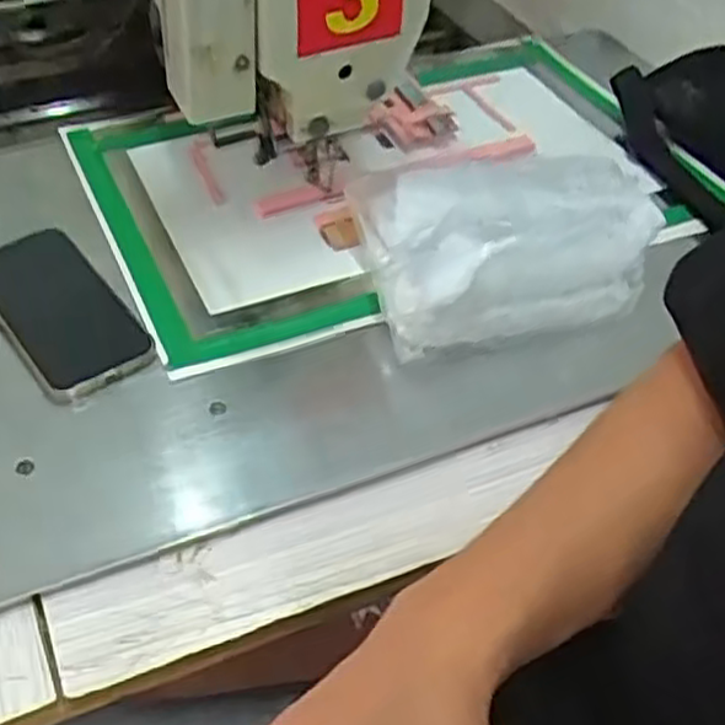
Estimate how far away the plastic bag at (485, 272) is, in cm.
57.1
